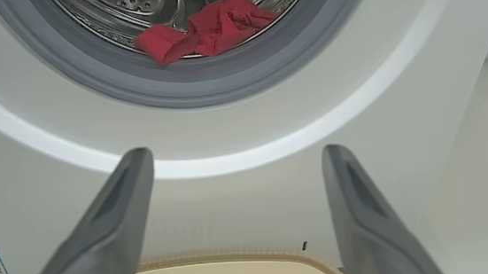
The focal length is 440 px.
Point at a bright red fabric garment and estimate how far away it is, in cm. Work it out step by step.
Location: (232, 19)
Opposite edges: (150, 55), (262, 9)
Size in the image = sqrt((262 - 150)^2 + (55 - 9)^2) = 121 px
Actual size: about 12.4 cm
Distance from the camera = focal length * actual size / size in the image = 440 * 12.4 / 121 = 45.1 cm
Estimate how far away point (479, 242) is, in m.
0.635
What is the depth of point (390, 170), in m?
0.458
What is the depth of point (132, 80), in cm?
38.8
